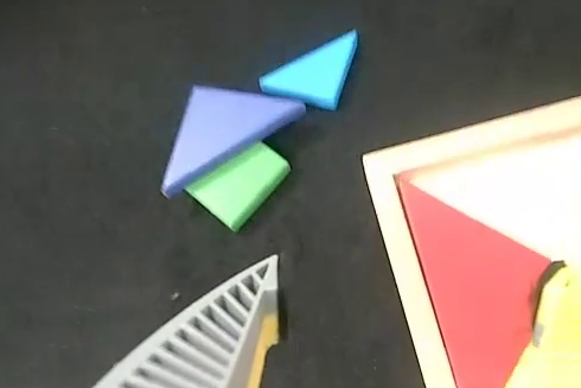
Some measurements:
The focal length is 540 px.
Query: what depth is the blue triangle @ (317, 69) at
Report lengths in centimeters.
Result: 22.3 cm
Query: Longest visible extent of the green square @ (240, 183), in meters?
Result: 0.035 m
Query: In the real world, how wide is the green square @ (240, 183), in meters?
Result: 0.023 m
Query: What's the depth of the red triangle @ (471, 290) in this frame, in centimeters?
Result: 19.2 cm
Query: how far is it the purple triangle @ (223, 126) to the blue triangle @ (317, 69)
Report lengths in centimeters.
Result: 4.6 cm
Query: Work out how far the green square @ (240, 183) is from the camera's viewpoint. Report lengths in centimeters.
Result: 21.2 cm
